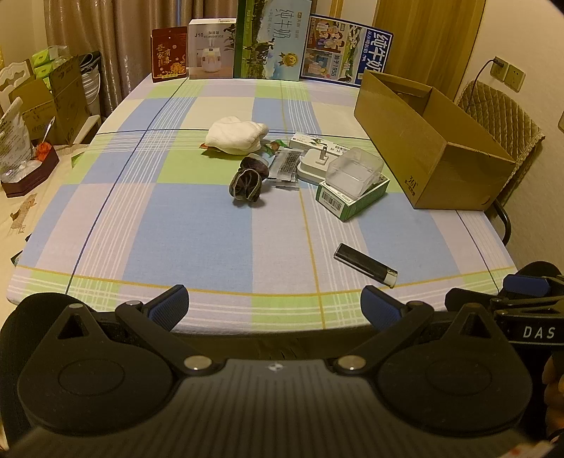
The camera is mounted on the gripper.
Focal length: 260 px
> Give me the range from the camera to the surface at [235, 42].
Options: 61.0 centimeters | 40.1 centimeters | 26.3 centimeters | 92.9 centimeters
61.0 centimeters
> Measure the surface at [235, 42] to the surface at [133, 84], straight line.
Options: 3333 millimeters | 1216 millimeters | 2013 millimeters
1216 millimeters
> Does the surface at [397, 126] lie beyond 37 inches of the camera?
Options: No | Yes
No
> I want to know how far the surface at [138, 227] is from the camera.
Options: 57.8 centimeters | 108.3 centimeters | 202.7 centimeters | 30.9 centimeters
30.9 centimeters
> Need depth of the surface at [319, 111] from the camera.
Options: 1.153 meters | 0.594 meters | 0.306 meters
0.594 meters
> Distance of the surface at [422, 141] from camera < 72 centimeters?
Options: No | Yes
Yes
